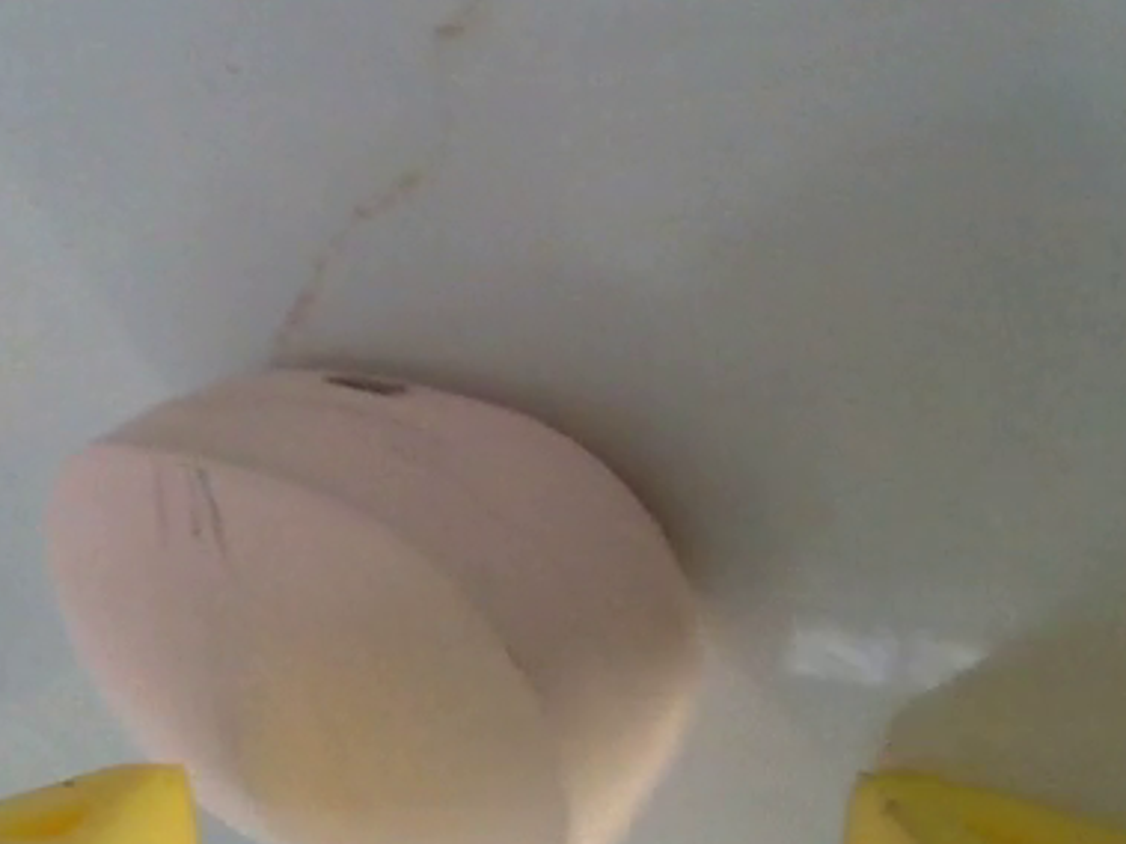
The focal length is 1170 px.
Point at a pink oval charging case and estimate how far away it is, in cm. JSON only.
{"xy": [381, 628], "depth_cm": 7.9}
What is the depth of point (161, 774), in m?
0.086
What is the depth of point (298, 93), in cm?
9.9
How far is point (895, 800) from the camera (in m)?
0.084
